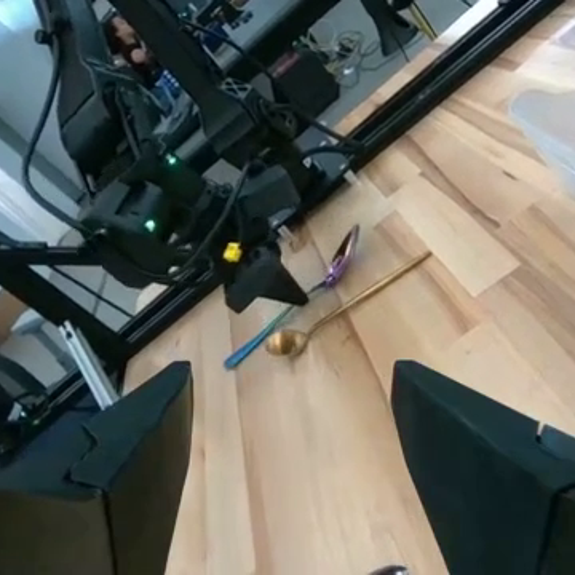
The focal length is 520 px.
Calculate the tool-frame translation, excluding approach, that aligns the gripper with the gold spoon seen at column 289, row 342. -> 0.026 m to the right, 0.167 m down
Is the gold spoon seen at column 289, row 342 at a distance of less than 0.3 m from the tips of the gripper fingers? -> nope
